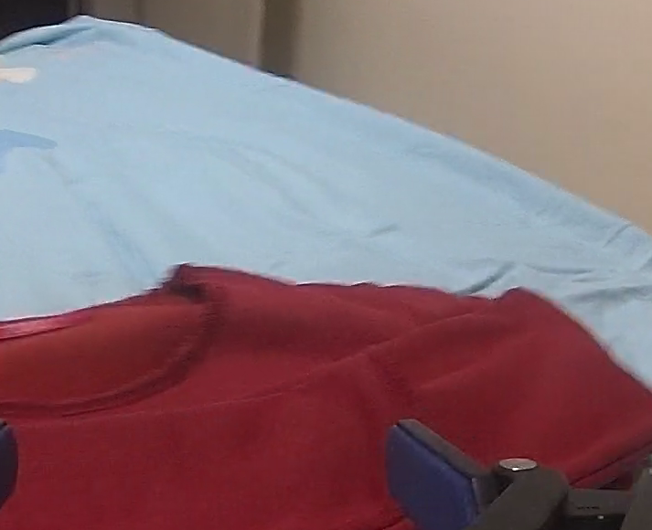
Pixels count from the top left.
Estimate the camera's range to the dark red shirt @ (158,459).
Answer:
around 9.2 inches
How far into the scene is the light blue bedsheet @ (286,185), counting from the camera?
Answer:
around 22.5 inches
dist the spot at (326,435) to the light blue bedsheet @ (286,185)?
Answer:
around 13.5 inches
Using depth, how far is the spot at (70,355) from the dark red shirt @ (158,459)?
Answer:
around 3.0 inches
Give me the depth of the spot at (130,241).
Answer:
around 17.4 inches
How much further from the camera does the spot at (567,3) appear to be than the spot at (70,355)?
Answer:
around 52.0 inches
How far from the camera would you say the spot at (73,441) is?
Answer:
around 9.2 inches
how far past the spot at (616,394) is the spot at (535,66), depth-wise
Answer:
around 56.6 inches
